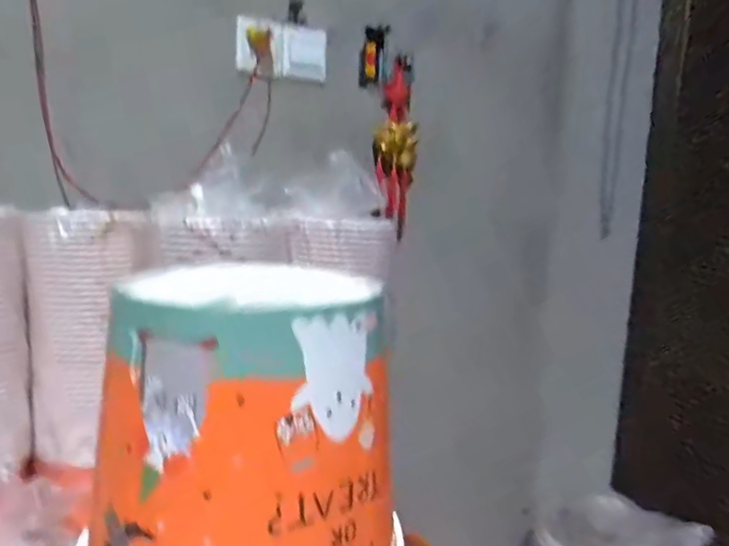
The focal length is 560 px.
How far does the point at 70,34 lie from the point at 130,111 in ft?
0.593

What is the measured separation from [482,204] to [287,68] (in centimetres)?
65.4

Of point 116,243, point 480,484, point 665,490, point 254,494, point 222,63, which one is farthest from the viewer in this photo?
point 480,484

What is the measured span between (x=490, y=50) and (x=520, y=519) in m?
1.157

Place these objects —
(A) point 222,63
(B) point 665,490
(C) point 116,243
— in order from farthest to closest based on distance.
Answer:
(B) point 665,490, (A) point 222,63, (C) point 116,243

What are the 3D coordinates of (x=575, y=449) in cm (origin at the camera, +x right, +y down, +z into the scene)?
(54.5, 45.9, 150.4)

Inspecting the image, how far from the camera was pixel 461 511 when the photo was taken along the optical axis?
1.593 m

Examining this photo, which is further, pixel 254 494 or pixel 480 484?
pixel 480 484

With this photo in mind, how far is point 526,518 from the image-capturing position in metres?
1.484

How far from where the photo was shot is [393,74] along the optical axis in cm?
111.2

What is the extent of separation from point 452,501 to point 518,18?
124.6 cm

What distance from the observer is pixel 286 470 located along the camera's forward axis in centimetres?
22.3

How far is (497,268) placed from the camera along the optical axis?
147.5 cm

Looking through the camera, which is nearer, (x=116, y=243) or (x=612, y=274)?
(x=116, y=243)

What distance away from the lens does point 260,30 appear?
0.900 meters

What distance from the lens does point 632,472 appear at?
1445 mm

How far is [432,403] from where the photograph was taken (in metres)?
1.609

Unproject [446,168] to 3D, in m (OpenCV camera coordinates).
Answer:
(0.219, -0.282, 1.534)

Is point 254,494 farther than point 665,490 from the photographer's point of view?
No

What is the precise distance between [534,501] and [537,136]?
2.971 feet

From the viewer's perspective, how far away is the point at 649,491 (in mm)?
1431

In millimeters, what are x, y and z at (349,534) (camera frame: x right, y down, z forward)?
(-7, 112, 241)

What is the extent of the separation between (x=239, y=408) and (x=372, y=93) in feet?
3.277
